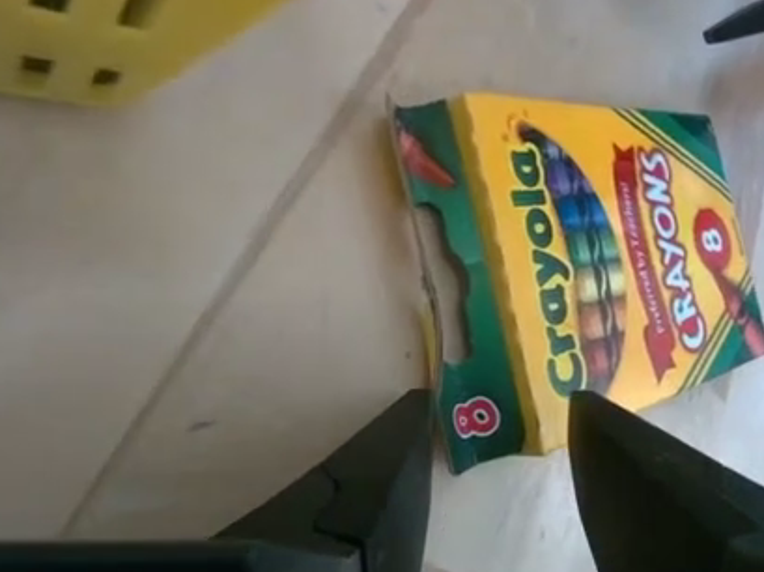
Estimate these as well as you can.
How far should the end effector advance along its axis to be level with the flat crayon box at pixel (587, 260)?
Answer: 0.023m
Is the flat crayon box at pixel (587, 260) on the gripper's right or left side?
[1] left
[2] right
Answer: 2
